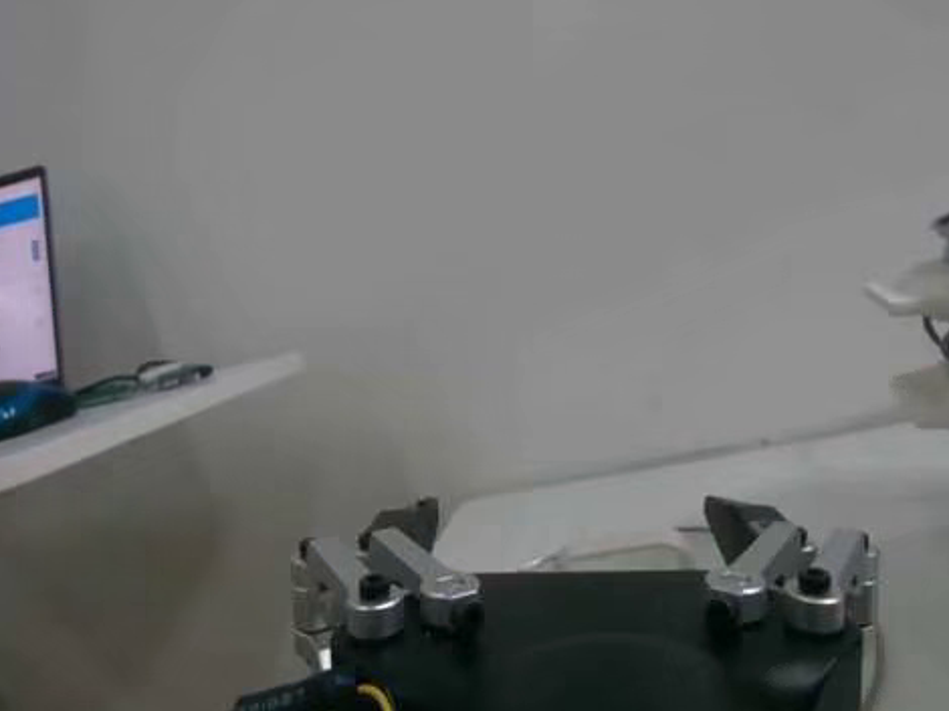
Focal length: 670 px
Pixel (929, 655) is 0.0 centimeters above the tabletop.
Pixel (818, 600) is 17.8 centimeters above the tabletop.
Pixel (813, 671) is 17.5 centimeters above the tabletop.
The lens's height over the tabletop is 25.4 centimeters.
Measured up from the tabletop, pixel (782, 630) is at 17.5 centimeters.
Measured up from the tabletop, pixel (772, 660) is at 17.6 centimeters.
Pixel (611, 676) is 18.3 centimeters above the tabletop.
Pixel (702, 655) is 17.9 centimeters above the tabletop.
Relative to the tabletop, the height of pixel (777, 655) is 17.6 centimeters.
